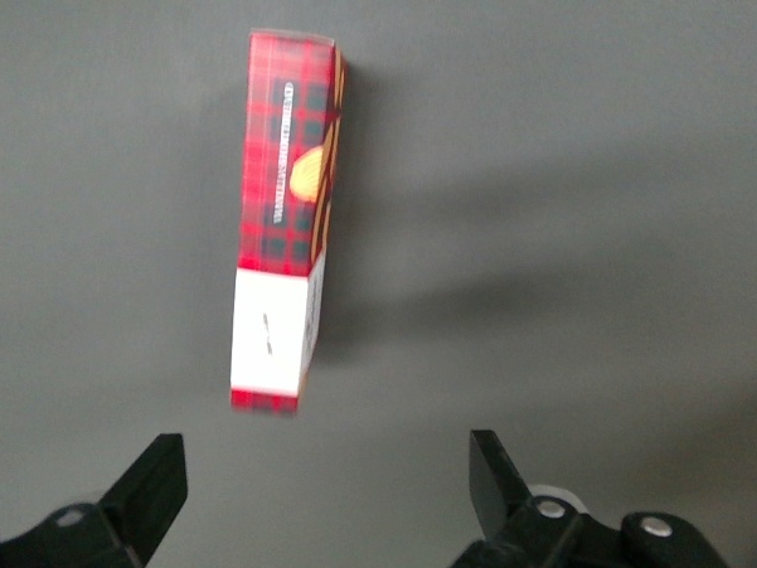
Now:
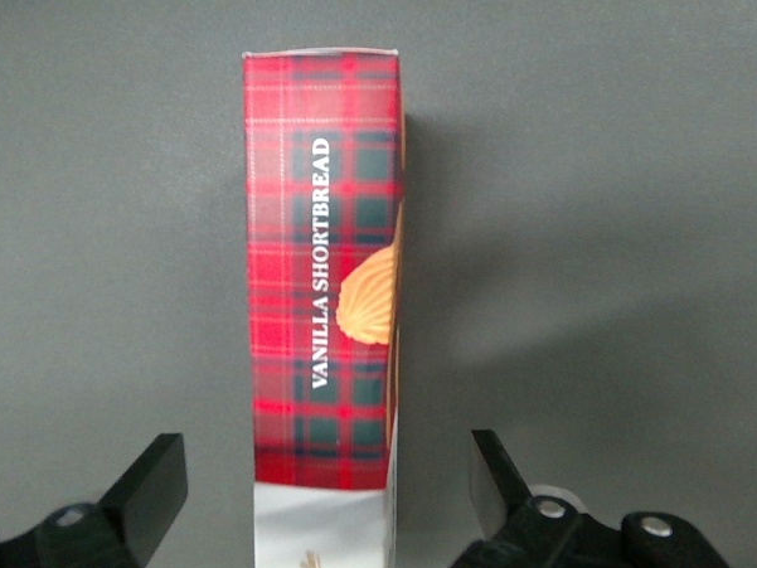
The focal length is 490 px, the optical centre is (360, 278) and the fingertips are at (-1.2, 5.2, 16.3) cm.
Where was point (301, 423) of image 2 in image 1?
[266, 238]
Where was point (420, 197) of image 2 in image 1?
[352, 120]
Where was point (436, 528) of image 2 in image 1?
[349, 344]
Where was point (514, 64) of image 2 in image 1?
[425, 37]
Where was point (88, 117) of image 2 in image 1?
[121, 34]
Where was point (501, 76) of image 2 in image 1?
[416, 44]
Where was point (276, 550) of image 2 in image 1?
[246, 306]
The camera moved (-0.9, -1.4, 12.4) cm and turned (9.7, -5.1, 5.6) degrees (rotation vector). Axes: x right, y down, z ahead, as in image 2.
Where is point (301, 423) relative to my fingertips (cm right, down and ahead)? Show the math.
Same point in image 1: (266, 238)
Lens distortion: small
Corrected for the turn = (266, 238) rotated by (-9.7, 5.1, -5.6) degrees = (311, 328)
Shift in y = 328 - 423 = -95 px
Pixels from centre = 328 - 278 = 50 px
Depth = (focal length * move down - pixels from centre * move ahead) / shift = (490 * (-1.4) - 50 * 12.4) / (-95) = (-686 - 620) / (-95) = -1306 / (-95) = 13.7 cm
Right of the camera = (x - centre x) * depth / focal length = (301 - 360) * 13.7 / 490 = -1.6 cm
Down from the camera = (y - centre y) * depth / focal length = (423 - 278) * 13.7 / 490 = 4.1 cm
From the fingertips = (right, down, depth) - fingertips = (-1.6, 4.1, 13.7) - (-1.2, 5.2, 16.3) = (-0.4, -1.1, -2.6) cm
Between the fingers? maybe
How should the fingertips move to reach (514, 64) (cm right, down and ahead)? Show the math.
Same point in image 1: (425, 37)
Lens distortion: small
Corrected for the turn = (425, 37) rotated by (-9.7, 5.1, -5.6) degrees = (445, 124)
Shift in x = 445 - 514 = -69 px
Pixels from centre = 445 - 360 = 85 px
Depth = (focal length * move right - pixels from centre * move ahead) / shift = (490 * (-0.9) - 85 * 12.4) / (-69) = (-441 - 1054) / (-69) = -1495 / (-69) = 21.7 cm
Right of the camera = (x - centre x) * depth / focal length = (514 - 360) * 21.7 / 490 = 6.8 cm
Down from the camera = (y - centre y) * depth / focal length = (64 - 278) * 21.7 / 490 = -9.5 cm
From the fingertips = (right, down, depth) - fingertips = (6.8, -9.5, 21.7) - (-1.2, 5.2, 16.3) = (8.0, -14.7, 5.4) cm
Between the fingers? no
